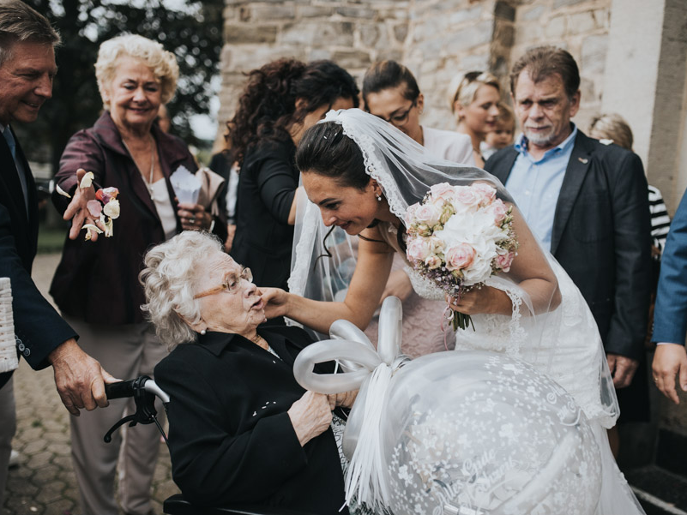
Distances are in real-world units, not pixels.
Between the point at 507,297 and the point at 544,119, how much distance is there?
1354 millimetres

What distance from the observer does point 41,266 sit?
13077 millimetres

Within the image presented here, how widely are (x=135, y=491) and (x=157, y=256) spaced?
5.88 ft

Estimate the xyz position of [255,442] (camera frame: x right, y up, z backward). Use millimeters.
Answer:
(-304, -638, -2069)

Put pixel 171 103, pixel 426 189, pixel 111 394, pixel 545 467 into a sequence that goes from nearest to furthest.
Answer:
pixel 545 467 → pixel 111 394 → pixel 426 189 → pixel 171 103

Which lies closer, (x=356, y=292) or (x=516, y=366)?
(x=516, y=366)

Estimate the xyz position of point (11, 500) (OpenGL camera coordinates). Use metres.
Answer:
(-2.08, -1.52, -3.78)

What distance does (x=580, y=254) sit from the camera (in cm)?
309

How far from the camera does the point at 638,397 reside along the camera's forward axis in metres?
3.39

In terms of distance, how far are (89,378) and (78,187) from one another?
93cm

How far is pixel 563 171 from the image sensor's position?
328 centimetres

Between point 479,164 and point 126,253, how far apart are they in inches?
98.9

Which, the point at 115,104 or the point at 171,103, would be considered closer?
the point at 115,104

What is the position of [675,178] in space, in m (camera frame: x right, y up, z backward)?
(2.34, 0.56, -4.22)

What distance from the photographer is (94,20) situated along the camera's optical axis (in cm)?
1779

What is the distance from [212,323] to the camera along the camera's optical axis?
246cm

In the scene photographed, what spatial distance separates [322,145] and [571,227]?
5.01ft

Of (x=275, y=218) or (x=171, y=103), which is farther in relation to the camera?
(x=171, y=103)

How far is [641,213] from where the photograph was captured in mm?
3033

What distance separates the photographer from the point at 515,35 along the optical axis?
20.5 feet

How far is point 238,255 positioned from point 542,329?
167cm

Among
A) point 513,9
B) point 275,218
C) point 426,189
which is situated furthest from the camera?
point 513,9

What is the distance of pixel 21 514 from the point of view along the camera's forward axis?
3624 millimetres
